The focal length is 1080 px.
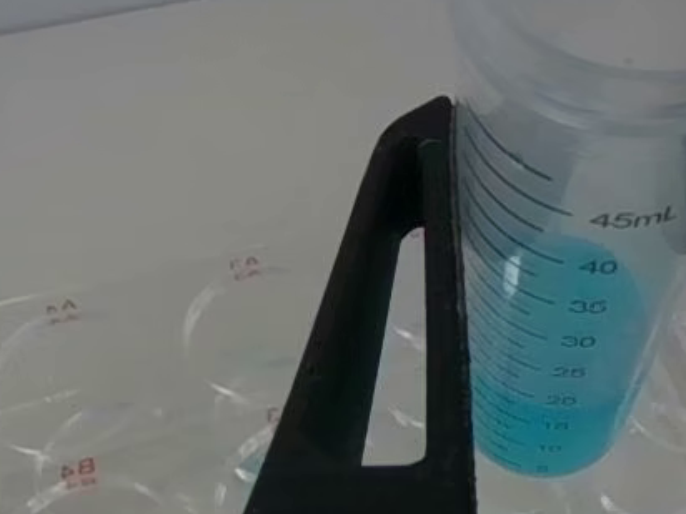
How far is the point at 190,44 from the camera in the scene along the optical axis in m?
0.388

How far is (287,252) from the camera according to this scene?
0.325m

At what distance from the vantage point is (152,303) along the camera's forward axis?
316mm

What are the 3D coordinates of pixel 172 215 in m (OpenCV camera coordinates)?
(-0.050, -0.013, 0.338)

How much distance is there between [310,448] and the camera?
84 millimetres

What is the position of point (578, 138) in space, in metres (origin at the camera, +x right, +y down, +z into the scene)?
(0.023, -0.011, 0.100)

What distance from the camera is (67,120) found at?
1.204 ft

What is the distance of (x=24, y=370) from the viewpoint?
305mm

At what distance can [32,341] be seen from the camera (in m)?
0.311

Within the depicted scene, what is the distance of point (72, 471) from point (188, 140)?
11.9 cm

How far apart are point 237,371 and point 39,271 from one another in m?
0.072

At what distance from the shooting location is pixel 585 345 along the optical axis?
127 mm

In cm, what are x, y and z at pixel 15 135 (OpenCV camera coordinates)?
(-10.4, -4.0, 36.4)

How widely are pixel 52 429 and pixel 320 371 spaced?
0.215m

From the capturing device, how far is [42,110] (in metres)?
0.370

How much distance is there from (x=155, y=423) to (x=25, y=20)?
0.574 ft
